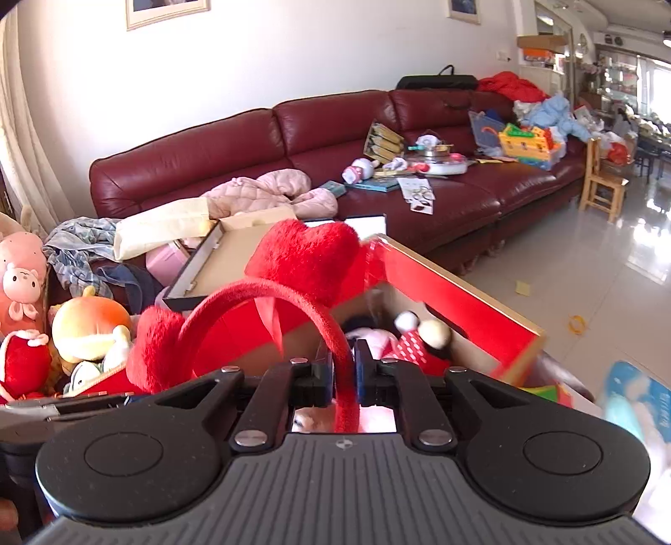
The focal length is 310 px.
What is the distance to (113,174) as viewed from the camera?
103.2cm

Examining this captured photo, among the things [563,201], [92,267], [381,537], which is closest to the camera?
[381,537]

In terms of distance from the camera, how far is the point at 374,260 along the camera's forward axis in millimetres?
436

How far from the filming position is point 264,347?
0.393m

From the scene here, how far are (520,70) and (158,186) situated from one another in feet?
10.695

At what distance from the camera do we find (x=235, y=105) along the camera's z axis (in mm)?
1395

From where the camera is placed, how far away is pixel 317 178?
1.438 metres

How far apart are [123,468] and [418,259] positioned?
37.5 cm

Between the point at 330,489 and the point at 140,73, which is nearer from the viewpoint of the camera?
the point at 330,489

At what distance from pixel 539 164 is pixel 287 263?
2055mm

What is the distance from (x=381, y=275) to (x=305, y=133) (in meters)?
1.247

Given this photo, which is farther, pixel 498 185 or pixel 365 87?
pixel 365 87

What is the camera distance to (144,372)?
0.159 meters

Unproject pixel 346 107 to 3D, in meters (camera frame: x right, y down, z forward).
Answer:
(0.003, -0.882, 1.524)

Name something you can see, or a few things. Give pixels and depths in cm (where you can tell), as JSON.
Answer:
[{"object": "headband", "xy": [251, 293]}, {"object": "dark red sofa", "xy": [336, 125], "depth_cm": 151.4}, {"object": "wooden chair", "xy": [604, 184], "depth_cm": 178.8}, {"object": "open cardboard box", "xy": [243, 251]}]

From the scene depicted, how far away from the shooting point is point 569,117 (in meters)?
1.874

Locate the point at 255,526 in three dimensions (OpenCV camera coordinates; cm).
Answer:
(-1.3, 3.8, 3.3)

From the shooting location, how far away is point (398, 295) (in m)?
0.454
